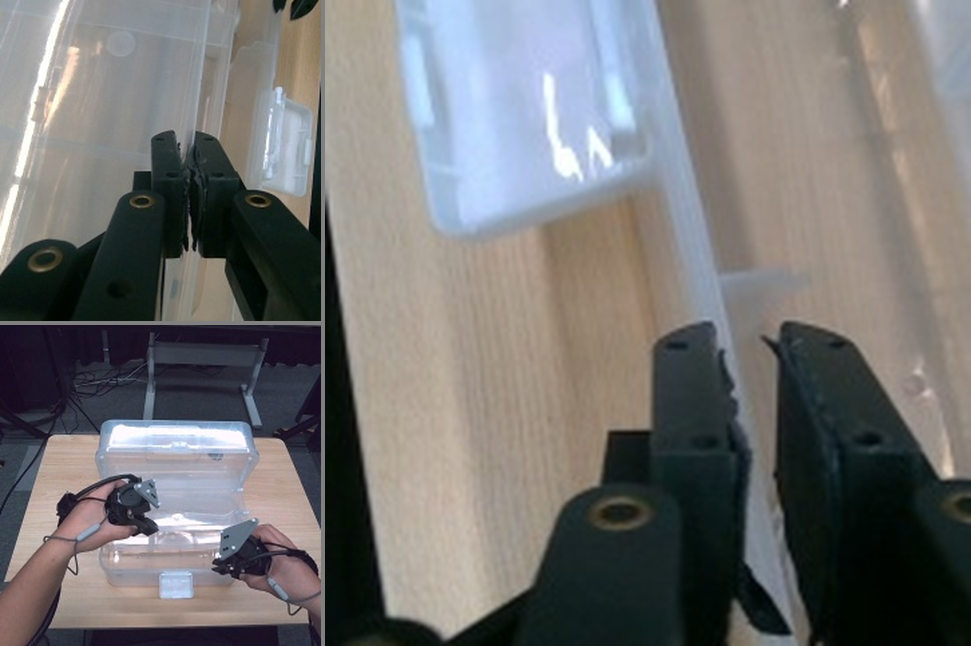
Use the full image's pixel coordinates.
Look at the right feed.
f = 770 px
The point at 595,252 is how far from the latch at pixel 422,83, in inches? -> 3.1 inches.
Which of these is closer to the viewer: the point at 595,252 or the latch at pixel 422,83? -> The latch at pixel 422,83.
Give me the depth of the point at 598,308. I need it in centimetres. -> 22.3 centimetres.
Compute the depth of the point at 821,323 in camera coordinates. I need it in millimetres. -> 227 millimetres.
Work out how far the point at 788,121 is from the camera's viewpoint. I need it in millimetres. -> 238 millimetres.
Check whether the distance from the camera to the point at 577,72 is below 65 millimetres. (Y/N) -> N.
